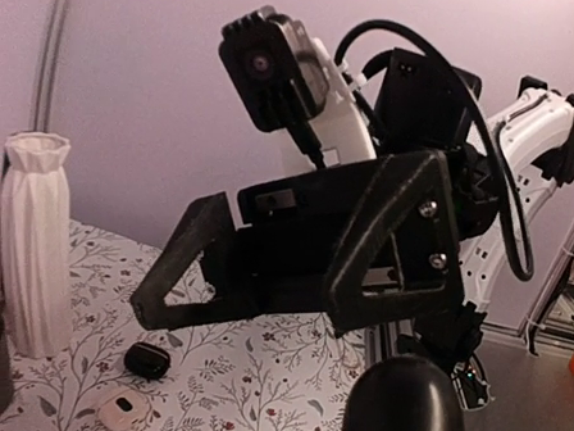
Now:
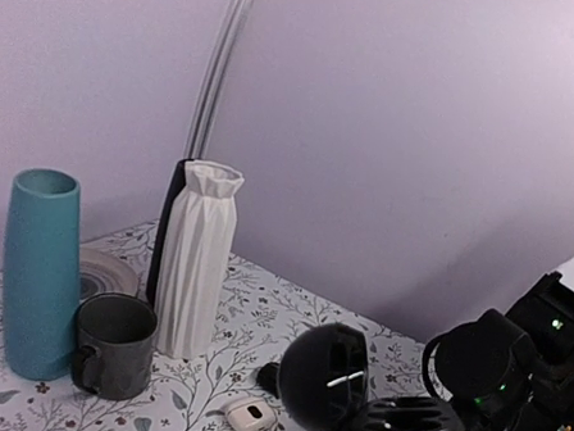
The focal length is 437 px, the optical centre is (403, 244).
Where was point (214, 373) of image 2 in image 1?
[80, 367]
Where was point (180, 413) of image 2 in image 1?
[50, 421]
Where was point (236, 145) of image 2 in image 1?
[81, 107]
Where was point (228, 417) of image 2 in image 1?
[99, 415]
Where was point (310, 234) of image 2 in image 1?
[168, 191]
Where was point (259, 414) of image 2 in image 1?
[129, 407]
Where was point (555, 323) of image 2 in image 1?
hidden
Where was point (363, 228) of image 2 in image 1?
[221, 177]
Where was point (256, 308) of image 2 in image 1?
[119, 283]
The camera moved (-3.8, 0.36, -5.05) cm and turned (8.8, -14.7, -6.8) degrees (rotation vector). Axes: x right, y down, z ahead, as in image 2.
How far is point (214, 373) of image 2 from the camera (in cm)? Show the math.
Same point in image 1: (80, 367)
Lens distortion: too large to triangulate
Depth ≈ 49.8 cm
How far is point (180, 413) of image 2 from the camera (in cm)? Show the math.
Same point in image 1: (50, 421)
Lens distortion: too large to triangulate
Depth ≈ 41.4 cm
